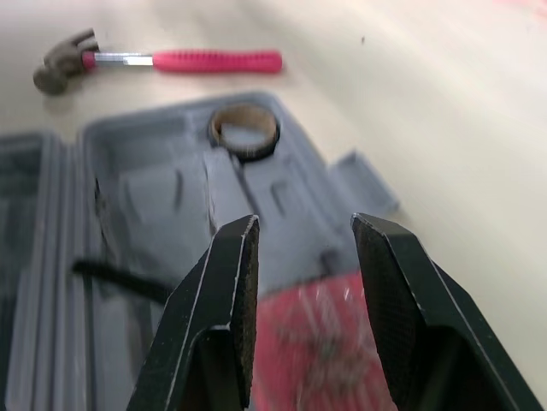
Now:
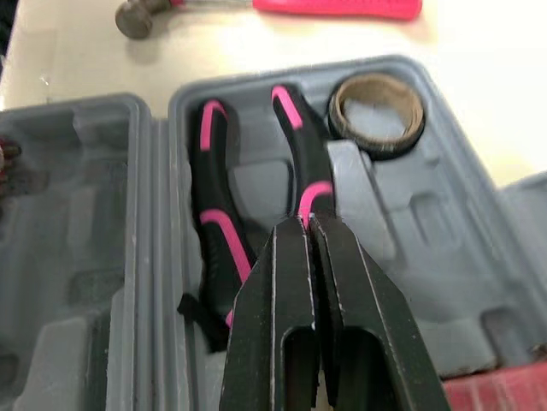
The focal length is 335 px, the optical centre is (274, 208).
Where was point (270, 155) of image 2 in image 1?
[162, 166]
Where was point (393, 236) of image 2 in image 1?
[256, 210]
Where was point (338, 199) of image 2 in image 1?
[211, 190]
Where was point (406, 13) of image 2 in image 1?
[271, 67]
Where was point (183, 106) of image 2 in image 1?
[89, 135]
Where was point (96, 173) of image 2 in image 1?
[10, 192]
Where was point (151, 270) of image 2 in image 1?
[56, 250]
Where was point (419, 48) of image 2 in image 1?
[283, 90]
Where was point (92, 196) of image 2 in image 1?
[6, 209]
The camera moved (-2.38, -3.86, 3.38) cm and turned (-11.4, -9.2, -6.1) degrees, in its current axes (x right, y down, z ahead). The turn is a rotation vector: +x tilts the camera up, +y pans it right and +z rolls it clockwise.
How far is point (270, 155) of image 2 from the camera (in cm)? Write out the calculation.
Same point in image 1: (162, 166)
Lens distortion: small
With the camera's turn undone = (162, 166) rotated by (11.4, 9.2, 6.1) degrees = (224, 90)
Disparity in y = 90 - 155 = -65 px
Pixels from centre = 90 - 208 = -118 px
Depth = (focal length · move down - pixels from centre · move ahead) / disparity = (335 · (-3.86) - (-118) · 3.38) / (-65) = (-1293.1 - (-398.84)) / (-65) = -894.26 / (-65) = 13.8 cm
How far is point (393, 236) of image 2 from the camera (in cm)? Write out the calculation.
Same point in image 1: (256, 210)
Lens distortion: small
With the camera's turn undone = (256, 210) rotated by (11.4, 9.2, 6.1) degrees = (314, 143)
Disparity in y = 143 - 236 = -93 px
Pixels from centre = 143 - 208 = -65 px
Depth = (focal length · move down - pixels from centre · move ahead) / disparity = (335 · (-3.86) - (-65) · 3.38) / (-93) = (-1293.1 - (-219.7)) / (-93) = -1073.4 / (-93) = 11.5 cm
